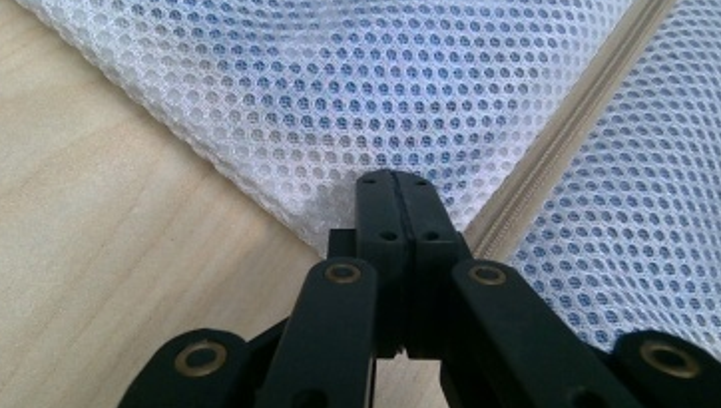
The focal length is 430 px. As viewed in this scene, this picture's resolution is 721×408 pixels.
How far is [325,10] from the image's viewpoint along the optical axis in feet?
0.380

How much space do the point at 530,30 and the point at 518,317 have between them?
0.100 metres

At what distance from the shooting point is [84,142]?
0.098 metres

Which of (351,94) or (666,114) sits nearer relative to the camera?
(351,94)

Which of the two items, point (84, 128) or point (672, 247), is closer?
point (84, 128)

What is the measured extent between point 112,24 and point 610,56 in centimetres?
14.2

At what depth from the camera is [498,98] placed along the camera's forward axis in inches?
4.79

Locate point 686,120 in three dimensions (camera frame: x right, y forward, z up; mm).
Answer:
(102, 134, 26)

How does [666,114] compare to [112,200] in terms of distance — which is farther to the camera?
[666,114]

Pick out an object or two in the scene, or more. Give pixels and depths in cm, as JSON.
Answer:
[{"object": "beige zipper", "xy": [576, 120], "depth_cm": 12.9}]

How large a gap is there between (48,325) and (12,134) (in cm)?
4.3

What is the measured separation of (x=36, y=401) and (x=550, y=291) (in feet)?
0.372

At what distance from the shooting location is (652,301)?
0.355 ft

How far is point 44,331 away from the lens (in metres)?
0.087

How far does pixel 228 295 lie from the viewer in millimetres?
99

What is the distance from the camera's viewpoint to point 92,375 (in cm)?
8.8

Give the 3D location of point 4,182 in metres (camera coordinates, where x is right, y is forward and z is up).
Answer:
(-0.076, 0.092, 0.005)

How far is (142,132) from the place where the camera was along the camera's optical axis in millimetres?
102
